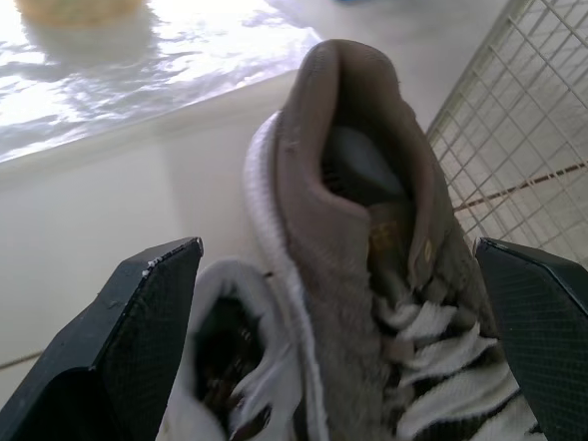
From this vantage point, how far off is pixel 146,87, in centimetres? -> Approx. 27.2 centimetres.
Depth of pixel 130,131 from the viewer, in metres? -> Approx. 0.258 metres.
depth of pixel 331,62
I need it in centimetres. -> Approx. 15.3 centimetres.
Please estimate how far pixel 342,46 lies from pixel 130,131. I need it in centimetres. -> Approx. 16.2 centimetres.
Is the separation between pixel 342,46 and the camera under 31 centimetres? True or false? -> True.
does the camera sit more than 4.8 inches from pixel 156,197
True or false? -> True.
